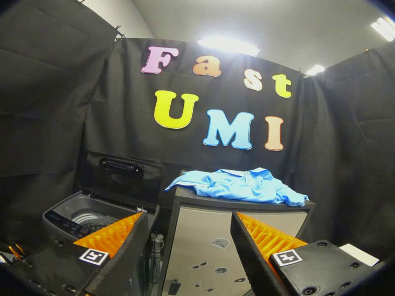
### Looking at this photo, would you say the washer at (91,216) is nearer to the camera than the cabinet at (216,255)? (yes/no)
no

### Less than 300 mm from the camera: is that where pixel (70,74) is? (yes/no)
no

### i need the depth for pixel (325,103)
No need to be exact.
about 1003 mm

